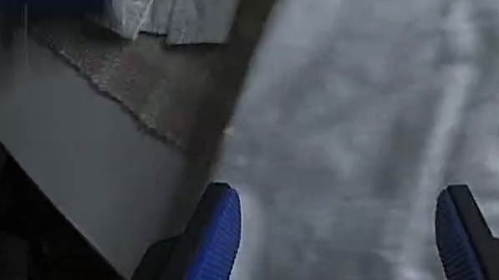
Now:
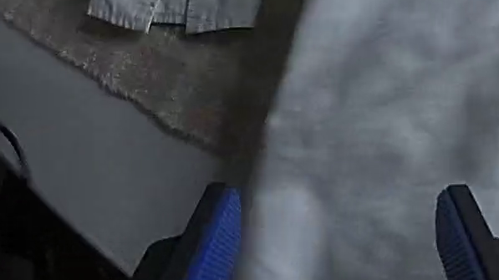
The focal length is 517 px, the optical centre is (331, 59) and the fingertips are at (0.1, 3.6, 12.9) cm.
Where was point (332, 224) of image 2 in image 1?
[271, 228]
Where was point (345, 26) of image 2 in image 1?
[296, 51]
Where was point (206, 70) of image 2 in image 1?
[182, 79]
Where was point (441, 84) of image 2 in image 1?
[373, 111]
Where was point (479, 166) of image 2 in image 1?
[398, 187]
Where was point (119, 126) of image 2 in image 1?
[105, 124]
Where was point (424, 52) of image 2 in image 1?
[361, 80]
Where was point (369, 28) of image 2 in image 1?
[316, 55]
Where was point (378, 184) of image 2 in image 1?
[312, 195]
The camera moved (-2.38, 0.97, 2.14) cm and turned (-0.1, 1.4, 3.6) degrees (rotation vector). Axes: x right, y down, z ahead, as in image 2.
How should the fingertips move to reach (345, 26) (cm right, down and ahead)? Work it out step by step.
Same point in image 1: (296, 51)
Lens distortion: small
With the camera's turn undone = (296, 51) rotated by (0.1, -1.4, -3.6) degrees = (283, 53)
Shift in x = 283 - 345 = -62 px
Pixels from centre = 283 - 331 = -48 px
Depth = (focal length × move right - pixels from centre × move ahead) / shift = (517 × (-2.38) - (-48) × 2.14) / (-62) = (-1230.46 - (-102.72)) / (-62) = -1127.74 / (-62) = 18.2 cm
Right of the camera = (x - centre x) × depth / focal length = (345 - 331) × 18.2 / 517 = 0.5 cm
Down from the camera = (y - centre y) × depth / focal length = (26 - 59) × 18.2 / 517 = -1.2 cm
From the fingertips = (right, down, depth) - fingertips = (0.5, -1.2, 18.2) - (0.1, 3.6, 12.9) = (0.4, -4.8, 5.3) cm
Would closing now pinch that exact spot? no
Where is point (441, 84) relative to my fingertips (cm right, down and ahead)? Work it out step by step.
Same point in image 1: (373, 111)
Lens distortion: small
With the camera's turn undone = (373, 111) rotated by (0.1, -1.4, -3.6) degrees = (363, 108)
Shift in x = 363 - 441 = -78 px
Pixels from centre = 363 - 331 = 32 px
Depth = (focal length × move right - pixels from centre × move ahead) / shift = (517 × (-2.38) - 32 × 2.14) / (-78) = (-1230.46 - 68.48) / (-78) = -1298.94 / (-78) = 16.7 cm
Right of the camera = (x - centre x) × depth / focal length = (441 - 331) × 16.7 / 517 = 3.6 cm
Down from the camera = (y - centre y) × depth / focal length = (84 - 59) × 16.7 / 517 = 0.8 cm
From the fingertips = (right, down, depth) - fingertips = (3.6, 0.8, 16.7) - (0.1, 3.6, 12.9) = (3.5, -2.8, 3.8) cm
Would closing now pinch that exact spot? no
